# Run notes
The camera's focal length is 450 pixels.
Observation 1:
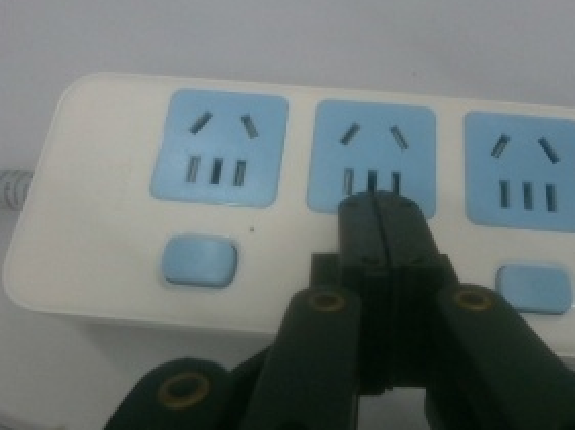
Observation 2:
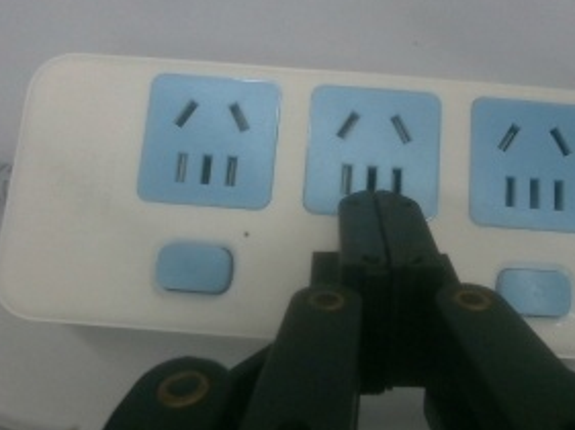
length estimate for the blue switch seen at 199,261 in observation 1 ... 1.8cm
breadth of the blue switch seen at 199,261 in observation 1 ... 1.3cm
